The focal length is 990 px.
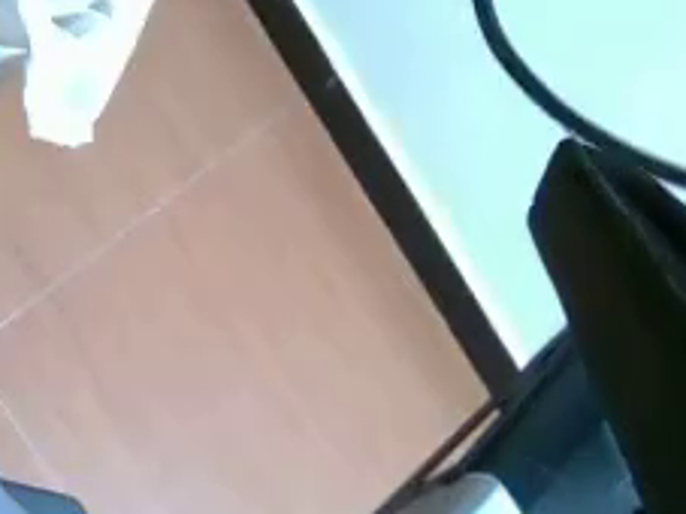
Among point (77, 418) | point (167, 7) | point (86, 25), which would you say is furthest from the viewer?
point (167, 7)

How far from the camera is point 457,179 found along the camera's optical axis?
1.834 metres

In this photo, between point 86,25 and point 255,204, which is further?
point 255,204

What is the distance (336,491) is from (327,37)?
0.789m

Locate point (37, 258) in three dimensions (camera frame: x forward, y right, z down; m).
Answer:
(1.401, -0.446, 0.002)

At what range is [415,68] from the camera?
5.730ft

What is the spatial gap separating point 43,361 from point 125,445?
178mm

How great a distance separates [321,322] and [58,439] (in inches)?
21.99

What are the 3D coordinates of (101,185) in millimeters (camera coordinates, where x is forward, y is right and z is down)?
(1507, -377, -112)

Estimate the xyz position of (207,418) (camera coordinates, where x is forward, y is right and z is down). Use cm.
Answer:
(154.7, -21.5, 25.1)

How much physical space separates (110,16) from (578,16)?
76.2 centimetres

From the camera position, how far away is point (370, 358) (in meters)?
1.820

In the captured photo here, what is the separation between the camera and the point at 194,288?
1591 millimetres

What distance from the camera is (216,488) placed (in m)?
1.532

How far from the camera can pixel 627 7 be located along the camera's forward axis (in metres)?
1.561

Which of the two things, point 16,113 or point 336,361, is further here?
point 336,361

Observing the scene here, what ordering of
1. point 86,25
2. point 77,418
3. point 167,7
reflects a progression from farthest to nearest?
point 167,7, point 77,418, point 86,25

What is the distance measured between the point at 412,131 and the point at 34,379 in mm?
822

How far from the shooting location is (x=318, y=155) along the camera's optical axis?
1861mm

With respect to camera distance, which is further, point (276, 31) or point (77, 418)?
point (276, 31)

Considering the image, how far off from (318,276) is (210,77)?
1.308 feet

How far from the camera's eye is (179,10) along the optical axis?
1.704 meters

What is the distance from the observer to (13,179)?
1400 millimetres
